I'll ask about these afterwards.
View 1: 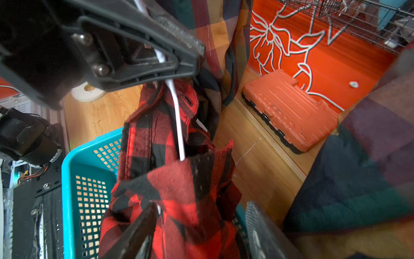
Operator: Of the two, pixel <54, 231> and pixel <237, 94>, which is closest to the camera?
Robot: Pixel <54, 231>
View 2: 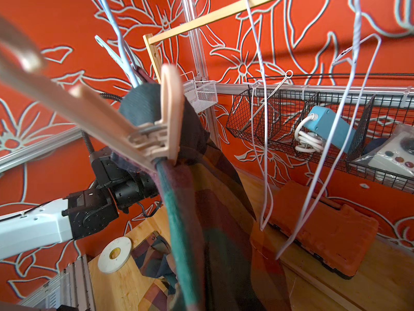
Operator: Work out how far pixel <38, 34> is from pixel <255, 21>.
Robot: Approximately 60.2cm
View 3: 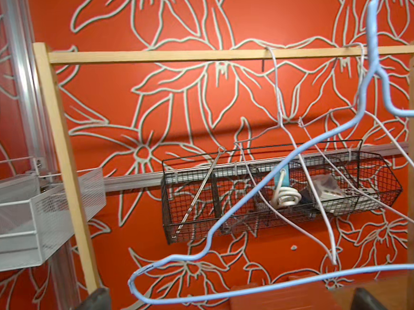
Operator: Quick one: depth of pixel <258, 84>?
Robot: Approximately 63.8cm
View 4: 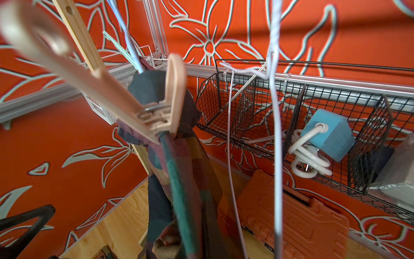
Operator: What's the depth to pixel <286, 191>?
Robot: Approximately 49.6cm
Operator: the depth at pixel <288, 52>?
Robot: Approximately 31.8cm
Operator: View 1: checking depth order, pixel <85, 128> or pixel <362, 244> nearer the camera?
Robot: Pixel <362, 244>
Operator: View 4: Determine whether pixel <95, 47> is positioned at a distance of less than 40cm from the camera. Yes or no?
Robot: Yes
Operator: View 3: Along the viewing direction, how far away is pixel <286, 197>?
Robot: Approximately 47.3cm
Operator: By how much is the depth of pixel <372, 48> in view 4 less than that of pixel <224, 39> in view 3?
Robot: 38.0cm
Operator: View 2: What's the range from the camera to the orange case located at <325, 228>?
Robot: Approximately 51.0cm
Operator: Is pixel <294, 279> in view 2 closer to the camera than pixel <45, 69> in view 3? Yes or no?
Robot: No
